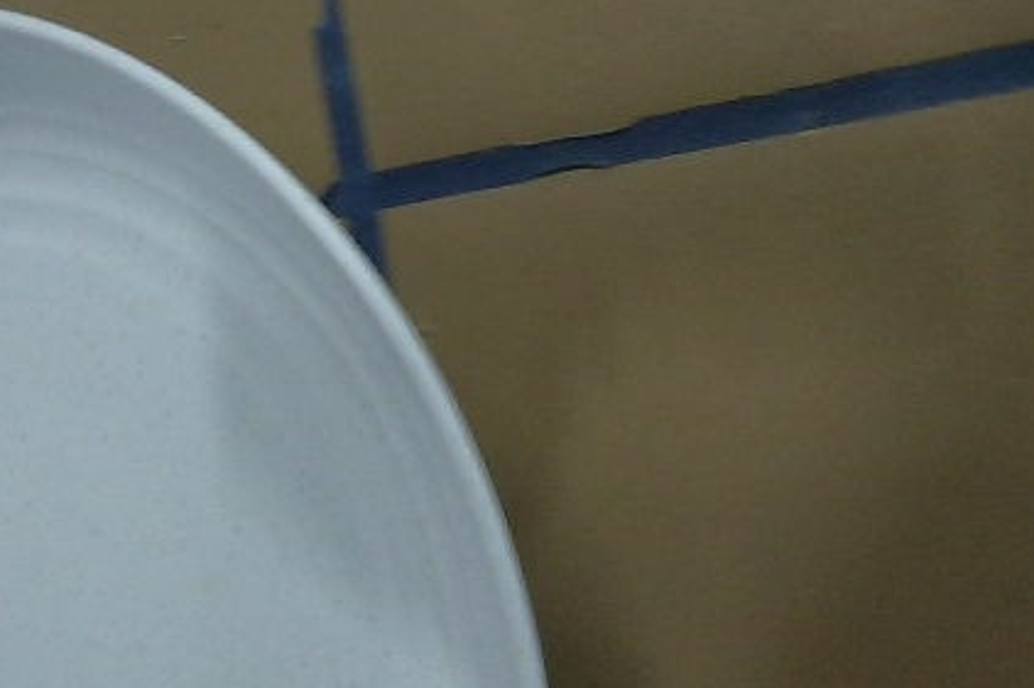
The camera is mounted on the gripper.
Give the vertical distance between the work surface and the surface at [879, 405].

0.000 m

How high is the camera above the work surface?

0.263 m

